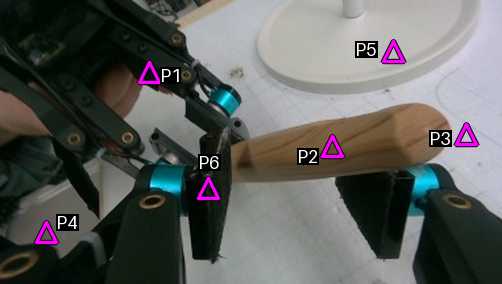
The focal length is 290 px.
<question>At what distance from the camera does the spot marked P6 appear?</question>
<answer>Around 7.3 cm.</answer>
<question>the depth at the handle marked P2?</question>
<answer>Around 7.6 cm.</answer>
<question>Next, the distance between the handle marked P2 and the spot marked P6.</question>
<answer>Around 3.4 cm.</answer>
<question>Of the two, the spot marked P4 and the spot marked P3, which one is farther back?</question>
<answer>The spot marked P4.</answer>
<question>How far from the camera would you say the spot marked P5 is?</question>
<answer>Around 23.7 cm.</answer>
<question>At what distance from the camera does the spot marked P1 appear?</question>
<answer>Around 15.8 cm.</answer>
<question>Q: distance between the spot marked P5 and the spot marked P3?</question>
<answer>Around 9.2 cm.</answer>
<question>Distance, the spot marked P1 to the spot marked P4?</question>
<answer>Around 142.6 cm.</answer>
